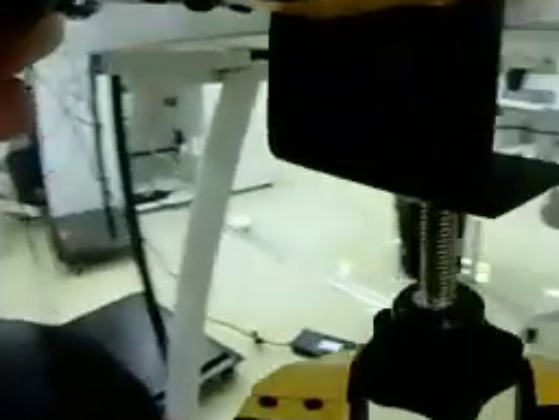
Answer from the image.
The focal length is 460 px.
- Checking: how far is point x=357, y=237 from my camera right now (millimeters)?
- 1865 millimeters
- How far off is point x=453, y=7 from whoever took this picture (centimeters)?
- 5.4 centimeters
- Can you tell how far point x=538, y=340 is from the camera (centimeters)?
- 103.7 centimeters
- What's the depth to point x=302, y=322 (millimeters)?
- 1282 millimeters
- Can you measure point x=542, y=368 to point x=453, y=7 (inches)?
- 3.0 inches
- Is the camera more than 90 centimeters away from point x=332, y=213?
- yes
